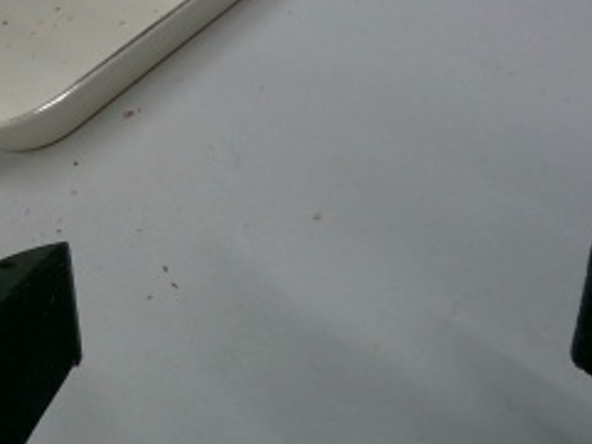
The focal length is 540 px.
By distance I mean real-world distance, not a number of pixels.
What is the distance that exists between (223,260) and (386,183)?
2.01 inches

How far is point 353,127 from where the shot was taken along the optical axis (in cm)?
16.8

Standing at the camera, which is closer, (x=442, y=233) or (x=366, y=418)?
(x=366, y=418)

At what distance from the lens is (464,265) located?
138mm

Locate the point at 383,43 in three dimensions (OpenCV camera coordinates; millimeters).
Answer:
(30, -63, 189)

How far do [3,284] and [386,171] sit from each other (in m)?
0.110

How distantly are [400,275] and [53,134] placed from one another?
120 mm

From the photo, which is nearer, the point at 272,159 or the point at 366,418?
the point at 366,418

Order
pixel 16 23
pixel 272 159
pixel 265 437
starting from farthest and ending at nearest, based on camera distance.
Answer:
1. pixel 16 23
2. pixel 272 159
3. pixel 265 437

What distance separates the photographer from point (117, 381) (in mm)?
130

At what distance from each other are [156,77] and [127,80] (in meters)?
0.012

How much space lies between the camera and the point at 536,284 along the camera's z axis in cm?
13.3

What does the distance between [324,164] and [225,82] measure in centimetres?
5.2

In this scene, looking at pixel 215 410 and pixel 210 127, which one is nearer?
pixel 215 410

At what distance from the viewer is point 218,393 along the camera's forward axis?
4.94 inches

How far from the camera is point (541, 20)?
186 mm

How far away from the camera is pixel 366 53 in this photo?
0.187m

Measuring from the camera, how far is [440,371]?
0.405ft

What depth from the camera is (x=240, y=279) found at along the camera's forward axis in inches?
5.60

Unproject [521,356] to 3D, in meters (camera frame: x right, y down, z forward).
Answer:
(0.051, 0.031, 0.123)

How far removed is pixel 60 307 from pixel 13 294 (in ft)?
0.043

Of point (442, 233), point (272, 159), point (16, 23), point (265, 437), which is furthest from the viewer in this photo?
point (16, 23)

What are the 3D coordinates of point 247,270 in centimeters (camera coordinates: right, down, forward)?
(-1.3, 1.3, 14.4)
